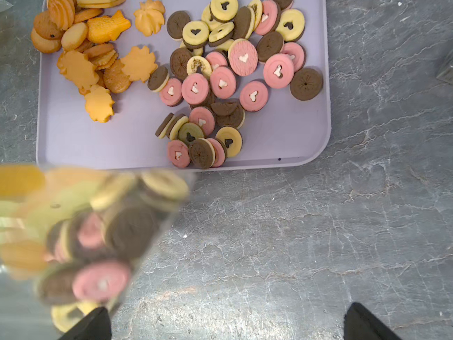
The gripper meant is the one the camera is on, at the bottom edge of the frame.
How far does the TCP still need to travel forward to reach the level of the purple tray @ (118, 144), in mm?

~238 millimeters

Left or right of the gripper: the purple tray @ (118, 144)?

left

